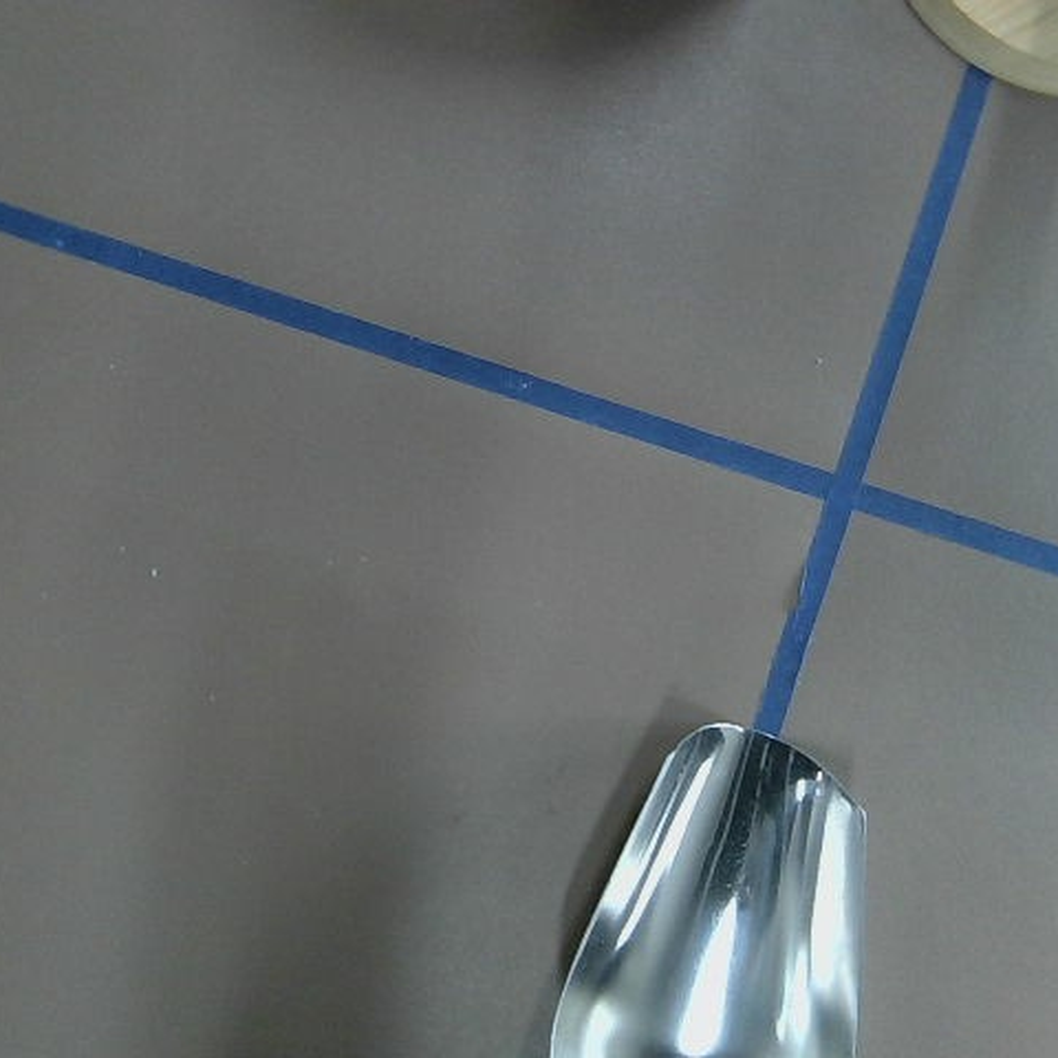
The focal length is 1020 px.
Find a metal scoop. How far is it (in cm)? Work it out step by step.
Pixel: (719, 953)
Edge pixels: (606, 890), (860, 900)
Size in pixels = sqrt((860 - 606)^2 + (900 - 890)^2) = 254 px
Actual size: about 8.6 cm
Distance from the camera = focal length * actual size / size in pixels = 1020 * 8.6 / 254 = 34.5 cm
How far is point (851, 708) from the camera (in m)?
0.359
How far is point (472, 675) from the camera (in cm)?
35.6
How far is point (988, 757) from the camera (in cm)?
35.9
